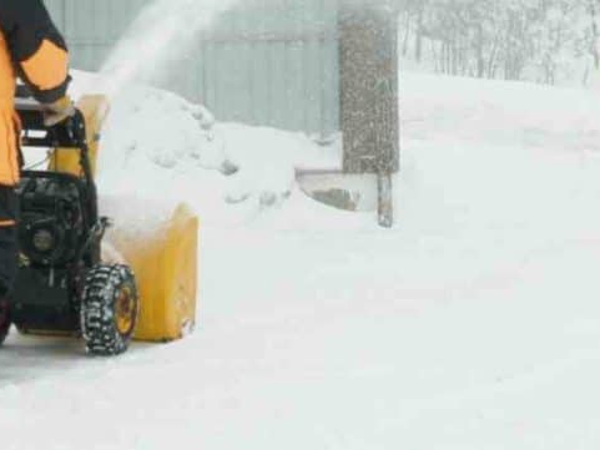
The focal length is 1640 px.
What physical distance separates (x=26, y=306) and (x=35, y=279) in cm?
14

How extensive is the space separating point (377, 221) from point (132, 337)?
6.08 metres

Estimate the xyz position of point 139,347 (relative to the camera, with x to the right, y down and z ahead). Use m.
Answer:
(-0.71, 0.54, 7.30)

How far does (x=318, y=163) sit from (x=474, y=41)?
1959 cm

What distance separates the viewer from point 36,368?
6.80 metres

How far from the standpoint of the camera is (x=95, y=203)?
692 cm

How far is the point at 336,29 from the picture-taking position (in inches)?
533

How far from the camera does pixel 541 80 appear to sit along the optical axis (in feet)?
116

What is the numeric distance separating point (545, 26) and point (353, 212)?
2227cm

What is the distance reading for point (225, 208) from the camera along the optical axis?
12734mm

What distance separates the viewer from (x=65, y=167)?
724 cm

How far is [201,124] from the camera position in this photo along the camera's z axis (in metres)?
13.4

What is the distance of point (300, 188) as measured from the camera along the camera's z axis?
1343cm

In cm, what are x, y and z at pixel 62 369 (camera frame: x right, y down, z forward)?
(-96, 59, 673)

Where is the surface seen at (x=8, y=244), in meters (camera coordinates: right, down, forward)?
(-1.10, 0.07, 6.27)

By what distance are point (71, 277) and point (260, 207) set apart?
6.03m

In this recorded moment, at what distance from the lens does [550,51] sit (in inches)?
1372
